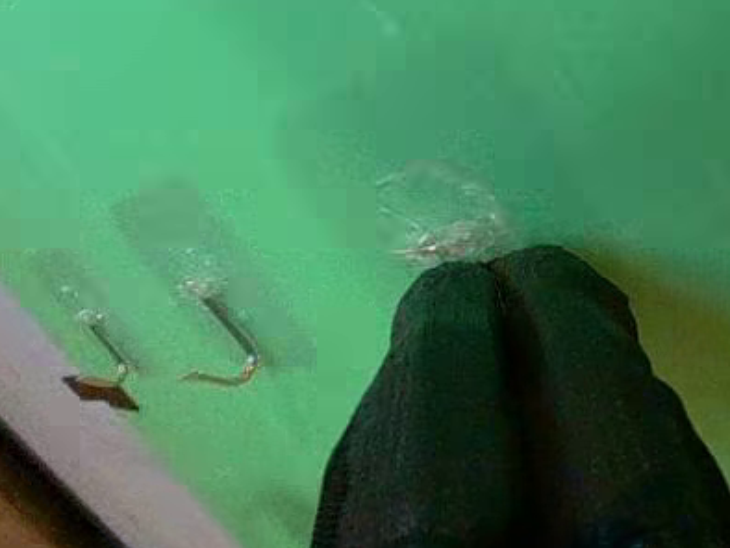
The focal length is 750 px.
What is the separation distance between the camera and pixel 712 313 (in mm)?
87

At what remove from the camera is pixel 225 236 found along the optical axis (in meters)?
0.162

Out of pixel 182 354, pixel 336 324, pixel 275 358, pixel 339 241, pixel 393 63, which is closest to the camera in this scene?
pixel 393 63

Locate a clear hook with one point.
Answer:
(440, 221)

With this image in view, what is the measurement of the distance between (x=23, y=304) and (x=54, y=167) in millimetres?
156

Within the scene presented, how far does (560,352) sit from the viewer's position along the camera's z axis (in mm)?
78

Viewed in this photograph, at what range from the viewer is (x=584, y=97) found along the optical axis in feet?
0.260

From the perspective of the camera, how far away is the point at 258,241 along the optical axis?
6.01 inches

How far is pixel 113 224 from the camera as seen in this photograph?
7.96 inches

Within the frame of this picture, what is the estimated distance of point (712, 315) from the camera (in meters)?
0.087

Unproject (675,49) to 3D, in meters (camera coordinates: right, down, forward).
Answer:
(0.030, -0.022, 0.069)

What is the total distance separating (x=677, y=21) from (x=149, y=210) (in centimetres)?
13.9

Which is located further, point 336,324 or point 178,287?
point 178,287

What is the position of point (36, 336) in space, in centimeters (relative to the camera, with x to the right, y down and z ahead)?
(-15.4, 2.8, 37.2)

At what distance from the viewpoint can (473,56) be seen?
0.283ft

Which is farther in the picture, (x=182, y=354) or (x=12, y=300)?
(x=12, y=300)

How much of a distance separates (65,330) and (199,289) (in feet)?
0.494

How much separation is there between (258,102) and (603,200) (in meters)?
0.060
